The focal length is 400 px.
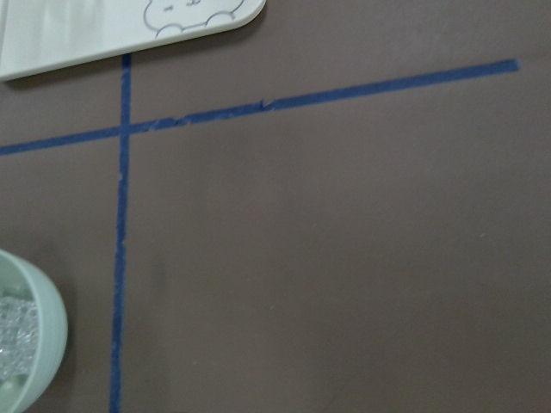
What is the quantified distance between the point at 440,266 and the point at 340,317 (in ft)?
0.256

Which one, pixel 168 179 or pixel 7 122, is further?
pixel 7 122

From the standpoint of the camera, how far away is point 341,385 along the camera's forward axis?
273 millimetres

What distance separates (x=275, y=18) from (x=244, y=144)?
4.69 inches

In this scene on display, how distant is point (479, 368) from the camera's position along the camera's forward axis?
0.257 meters

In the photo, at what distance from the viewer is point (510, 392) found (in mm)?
249

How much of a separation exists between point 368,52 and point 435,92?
0.206 feet

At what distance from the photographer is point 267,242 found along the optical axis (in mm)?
308

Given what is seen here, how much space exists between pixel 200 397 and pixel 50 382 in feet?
0.431

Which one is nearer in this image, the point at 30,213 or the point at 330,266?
the point at 330,266

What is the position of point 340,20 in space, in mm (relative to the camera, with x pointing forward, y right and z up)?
(336, 54, 157)

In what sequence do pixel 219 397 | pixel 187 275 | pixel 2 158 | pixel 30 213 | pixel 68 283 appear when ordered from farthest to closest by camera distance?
pixel 2 158 → pixel 30 213 → pixel 68 283 → pixel 187 275 → pixel 219 397

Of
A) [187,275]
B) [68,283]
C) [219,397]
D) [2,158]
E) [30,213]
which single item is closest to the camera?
[219,397]

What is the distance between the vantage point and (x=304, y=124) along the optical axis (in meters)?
0.322

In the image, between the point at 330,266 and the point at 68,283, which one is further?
the point at 68,283

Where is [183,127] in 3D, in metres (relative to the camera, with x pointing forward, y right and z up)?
(0.348, -0.081, 0.068)

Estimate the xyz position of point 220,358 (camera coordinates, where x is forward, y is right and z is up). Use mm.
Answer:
(296, -41, -114)

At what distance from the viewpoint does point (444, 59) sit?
0.308 metres

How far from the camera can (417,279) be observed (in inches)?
10.91

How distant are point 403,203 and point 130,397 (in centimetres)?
25.3

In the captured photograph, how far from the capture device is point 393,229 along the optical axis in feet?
0.946

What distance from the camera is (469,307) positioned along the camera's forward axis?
0.266 meters

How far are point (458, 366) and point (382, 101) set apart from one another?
0.644 ft
